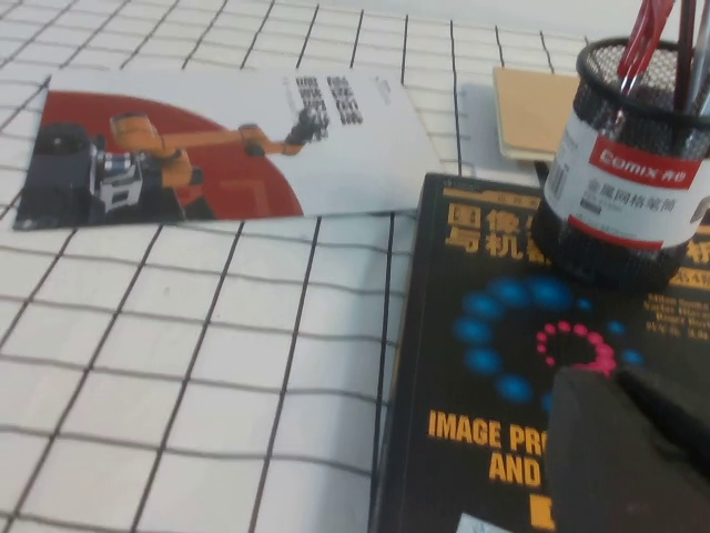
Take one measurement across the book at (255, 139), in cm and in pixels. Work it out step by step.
True size ≈ 28.8 cm
Endpoints: (33, 150), (425, 132)
Size in the image = √((425 - 33)² + (150 - 132)²) = 392 px
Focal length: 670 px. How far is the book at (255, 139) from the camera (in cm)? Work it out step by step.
Distance from the camera = focal length × true size / size in the image = 670 × 28.8 / 392 = 49.2 cm
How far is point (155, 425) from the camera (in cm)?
30.8
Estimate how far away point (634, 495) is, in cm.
7.7
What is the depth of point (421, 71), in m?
0.62
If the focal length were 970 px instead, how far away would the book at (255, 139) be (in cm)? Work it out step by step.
Distance from the camera = focal length × true size / size in the image = 970 × 28.8 / 392 = 71.3 cm
